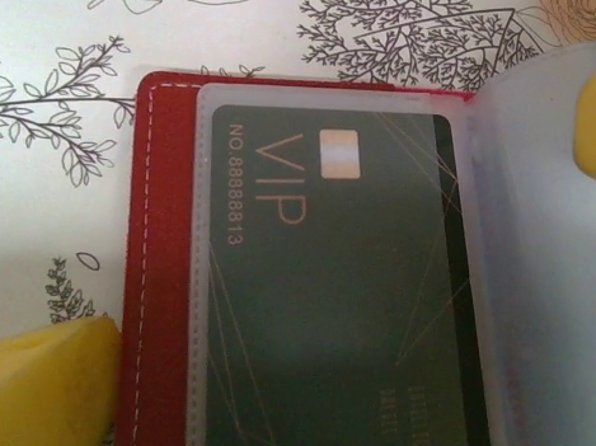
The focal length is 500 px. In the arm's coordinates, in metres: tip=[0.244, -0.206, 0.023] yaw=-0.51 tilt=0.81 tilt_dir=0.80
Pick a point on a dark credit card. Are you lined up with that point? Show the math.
Dark credit card: pixel (345, 356)
Spot straight below the gripper: (356, 335)
Offset right in the image ≈ -0.002 m
Offset up in the image ≈ -0.005 m
Image right, in the arm's axes = (cos(yaw), sin(yaw)) = (cos(-0.51), sin(-0.51)) = (0.873, -0.488)
Image up, in the arm's axes = (-sin(yaw), cos(yaw)) = (0.488, 0.873)
Move = offset right × image right + offset up × image up = -0.002 × (0.873, -0.488) + (-0.005) × (0.488, 0.873) = (-0.004, -0.003) m
Goal = tip + move = (0.244, -0.206) + (-0.004, -0.003) = (0.240, -0.209) m
Length of the move = √((-0.004)² + (-0.003)²) = 0.005 m
Lined up (within 0.02 m)? 0.005 < 0.02, so yes
